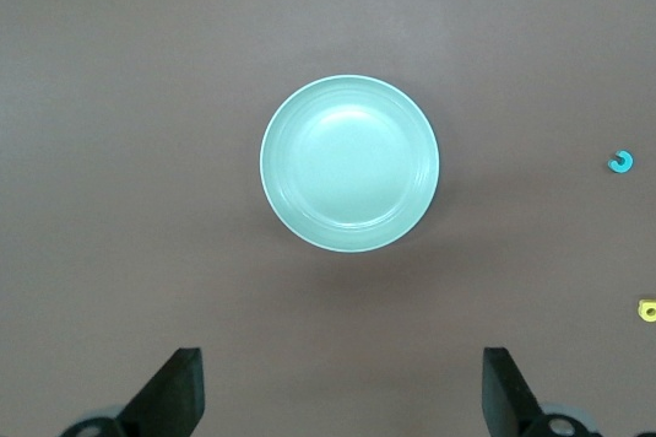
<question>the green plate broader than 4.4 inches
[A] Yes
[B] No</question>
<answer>[A]</answer>
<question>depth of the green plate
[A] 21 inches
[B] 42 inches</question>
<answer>[A]</answer>
